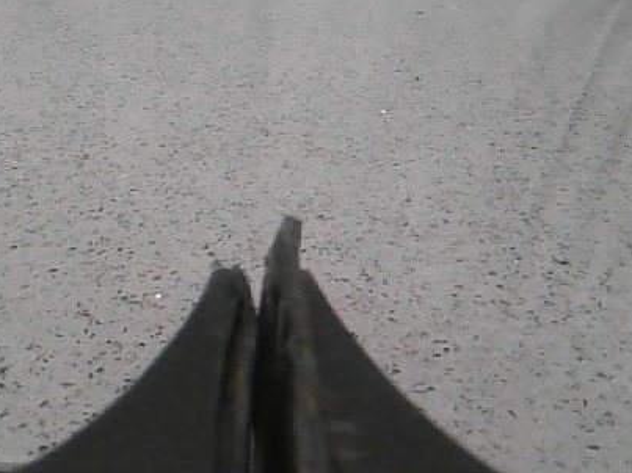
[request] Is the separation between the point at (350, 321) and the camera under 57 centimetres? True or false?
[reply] True
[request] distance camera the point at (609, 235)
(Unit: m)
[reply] The point at (609, 235) sits about 0.314 metres away.
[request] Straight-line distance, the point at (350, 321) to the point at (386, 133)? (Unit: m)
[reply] Looks like 0.154 metres.
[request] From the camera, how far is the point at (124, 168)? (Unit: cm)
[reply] Around 32.9 centimetres.
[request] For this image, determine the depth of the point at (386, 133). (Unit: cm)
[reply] The camera is 38.3 centimetres from the point at (386, 133).
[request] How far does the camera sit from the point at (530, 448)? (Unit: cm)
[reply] Depth: 21.4 centimetres.
